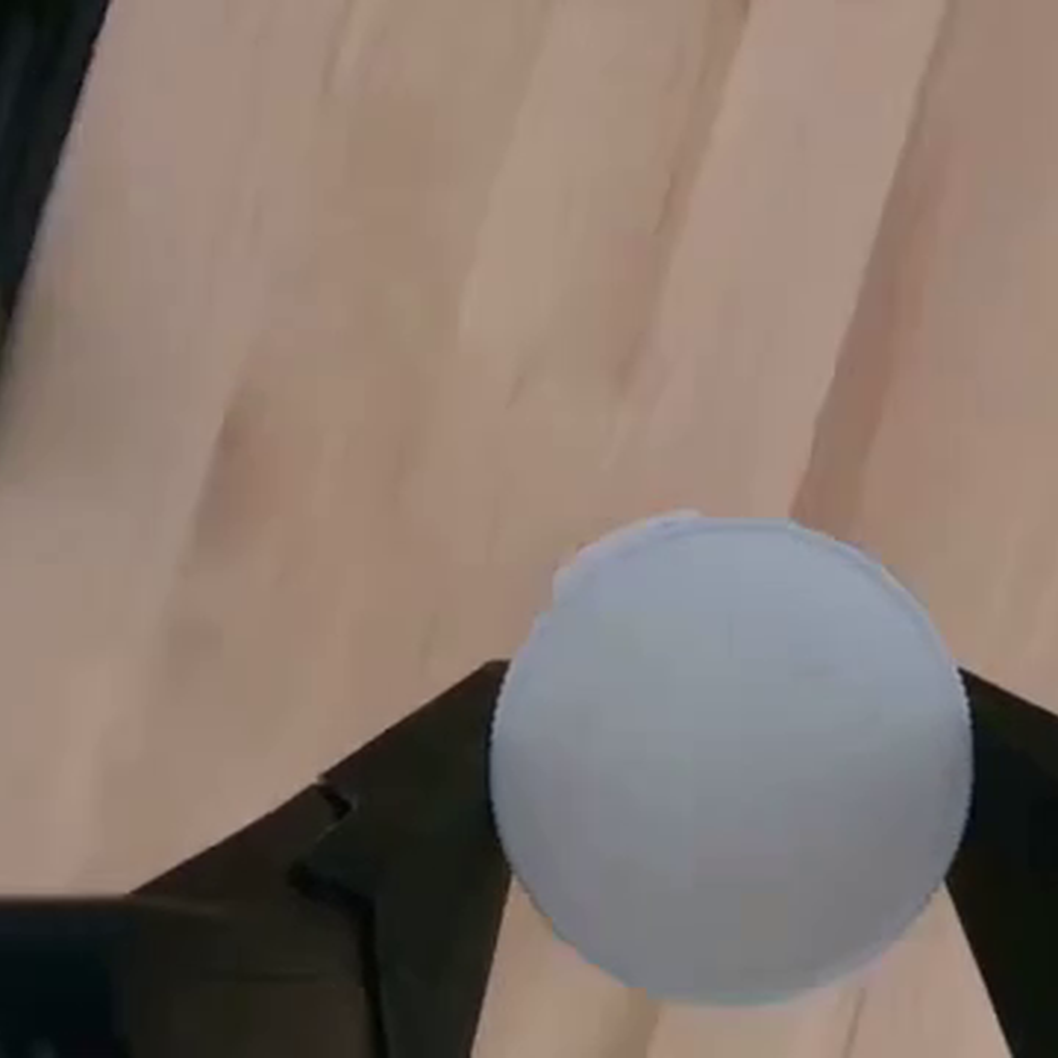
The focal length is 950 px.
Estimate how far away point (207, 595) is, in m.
0.231
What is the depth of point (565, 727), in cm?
8.8
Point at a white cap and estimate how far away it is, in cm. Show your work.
Pixel: (736, 736)
Edge pixels: (731, 521), (731, 1000)
Size in the image = 1000 - 521 = 479 px
Physical size ~ 4.4 cm
Distance = focal length * physical size / size in the image = 950 * 4.4 / 479 = 8.7 cm
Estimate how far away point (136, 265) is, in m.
0.231
